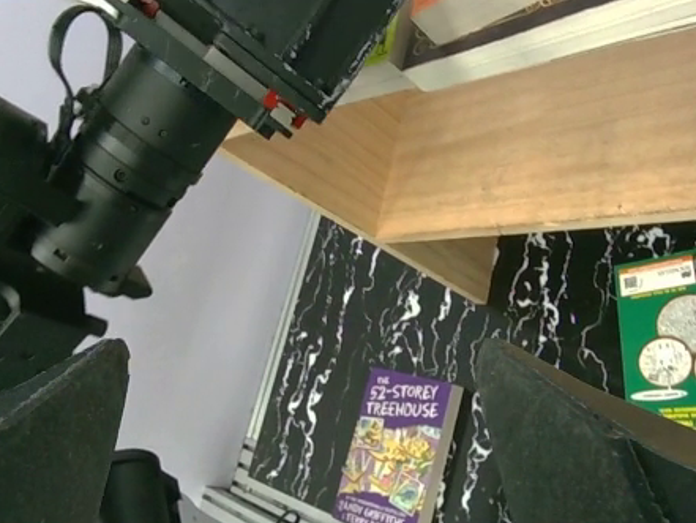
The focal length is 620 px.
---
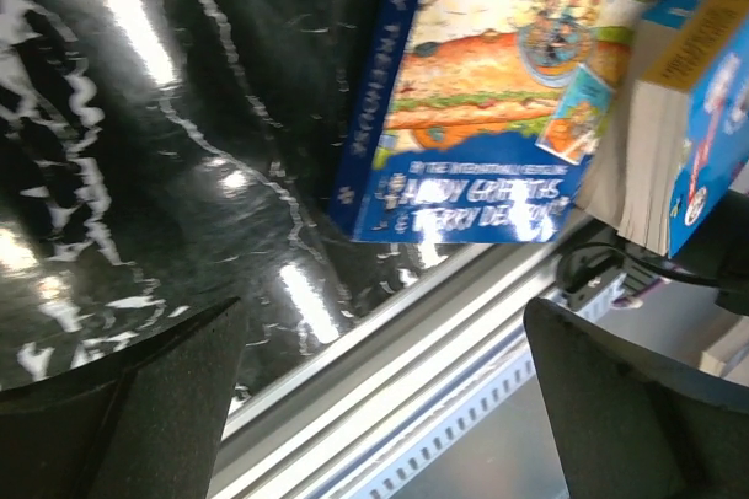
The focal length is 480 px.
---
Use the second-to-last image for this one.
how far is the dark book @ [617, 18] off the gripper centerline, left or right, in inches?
4.6 in right, approximately.
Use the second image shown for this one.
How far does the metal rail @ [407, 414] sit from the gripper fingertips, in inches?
Something like 6.9 in.
